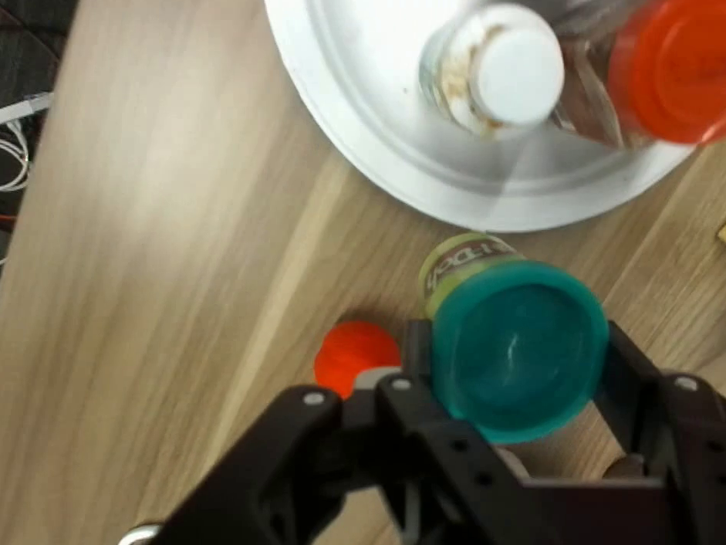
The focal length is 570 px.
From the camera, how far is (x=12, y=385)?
310 mm

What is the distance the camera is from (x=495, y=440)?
15.3 cm

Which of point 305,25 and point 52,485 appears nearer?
point 305,25

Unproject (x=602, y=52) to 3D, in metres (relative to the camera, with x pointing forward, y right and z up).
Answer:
(0.169, 0.074, 0.068)

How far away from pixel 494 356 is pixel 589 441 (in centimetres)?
22.0

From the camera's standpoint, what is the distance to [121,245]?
284 millimetres

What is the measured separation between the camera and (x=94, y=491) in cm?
33.5

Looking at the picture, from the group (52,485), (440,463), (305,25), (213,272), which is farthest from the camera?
(52,485)

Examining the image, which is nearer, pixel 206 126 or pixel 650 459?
pixel 650 459

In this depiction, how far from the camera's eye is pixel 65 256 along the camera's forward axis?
286 mm

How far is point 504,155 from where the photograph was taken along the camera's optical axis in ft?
0.874

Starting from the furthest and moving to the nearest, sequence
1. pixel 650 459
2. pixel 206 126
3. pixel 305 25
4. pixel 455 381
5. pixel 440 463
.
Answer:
pixel 206 126 → pixel 305 25 → pixel 455 381 → pixel 650 459 → pixel 440 463

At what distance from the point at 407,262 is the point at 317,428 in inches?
7.32

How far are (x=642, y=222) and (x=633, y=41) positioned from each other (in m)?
0.152

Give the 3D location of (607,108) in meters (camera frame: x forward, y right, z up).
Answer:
(0.178, 0.079, 0.053)

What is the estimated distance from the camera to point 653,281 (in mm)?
295

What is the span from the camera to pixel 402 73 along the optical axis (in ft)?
0.836

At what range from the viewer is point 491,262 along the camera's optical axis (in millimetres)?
158

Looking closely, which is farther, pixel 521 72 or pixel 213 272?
pixel 213 272

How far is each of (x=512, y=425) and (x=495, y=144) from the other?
0.507 ft

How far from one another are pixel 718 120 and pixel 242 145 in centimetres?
19.4

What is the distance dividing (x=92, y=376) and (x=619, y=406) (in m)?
0.268

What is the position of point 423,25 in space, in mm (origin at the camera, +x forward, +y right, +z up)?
(248, 27, 108)
